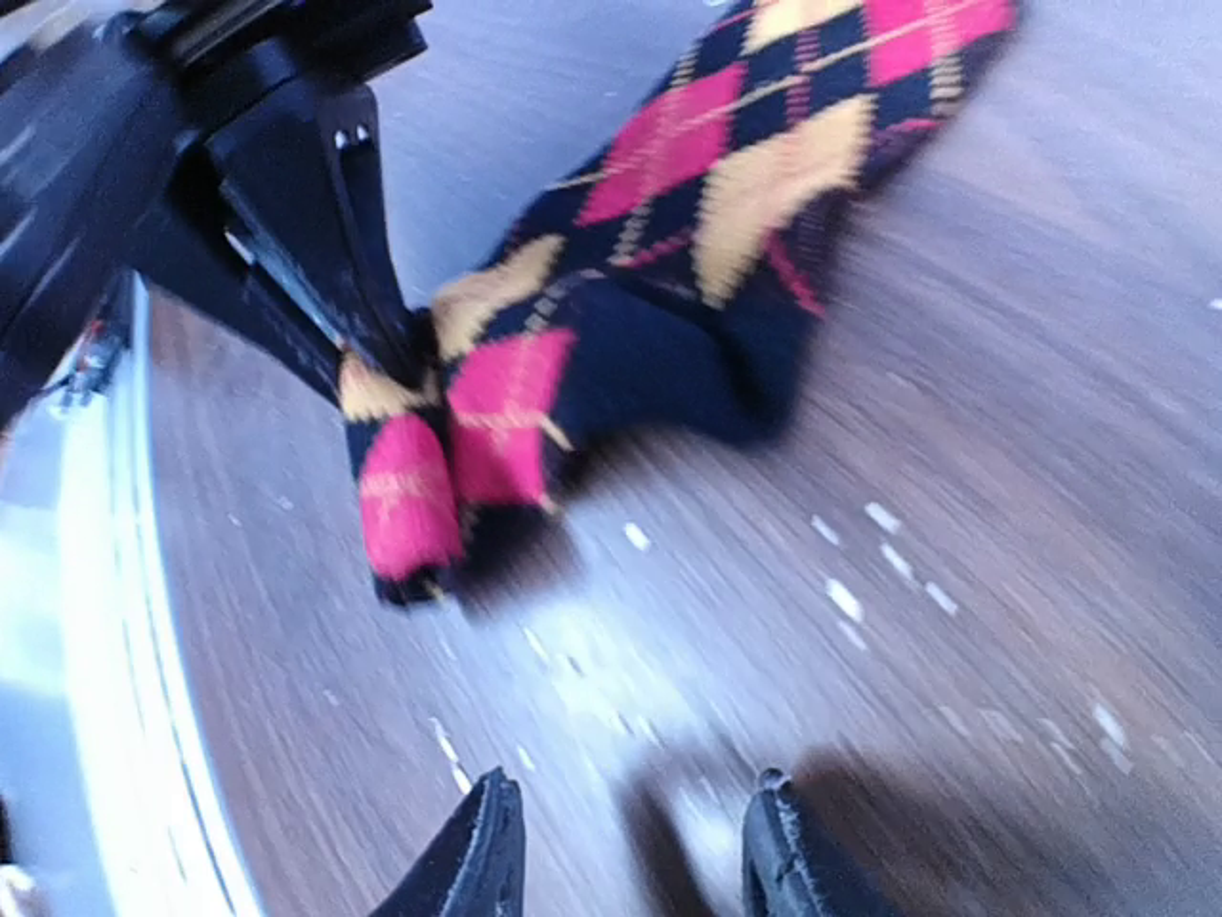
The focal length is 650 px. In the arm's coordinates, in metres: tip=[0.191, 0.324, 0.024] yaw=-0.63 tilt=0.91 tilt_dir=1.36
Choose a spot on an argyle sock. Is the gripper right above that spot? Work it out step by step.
Argyle sock: pixel (652, 295)
Going straight down, the gripper lands at: (673, 789)
Offset right in the picture: about 0.004 m
Offset up in the picture: about 0.096 m
Picture right, in the arm's axes = (cos(yaw), sin(yaw)) = (cos(-0.63), sin(-0.63)) = (0.808, -0.589)
Picture up, in the arm's axes = (-sin(yaw), cos(yaw)) = (0.589, 0.808)
Move = offset right * picture right + offset up * picture up = 0.004 * (0.808, -0.589) + 0.096 * (0.589, 0.808) = (0.060, 0.075) m
New position = tip + move = (0.191, 0.324) + (0.060, 0.075) = (0.251, 0.399) m
Distance to move = sqrt(0.060^2 + 0.075^2) = 0.096 m
Lined up (within 0.02 m)? 0.096 >= 0.02, so no
